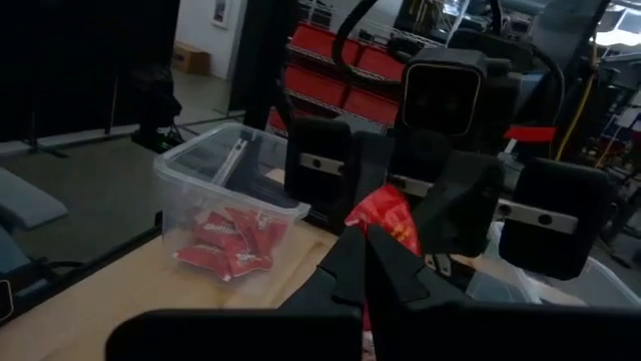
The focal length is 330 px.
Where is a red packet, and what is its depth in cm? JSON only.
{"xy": [205, 256], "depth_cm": 42.3}
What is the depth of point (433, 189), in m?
0.165
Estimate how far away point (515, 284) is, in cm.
39.5
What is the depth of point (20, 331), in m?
0.306
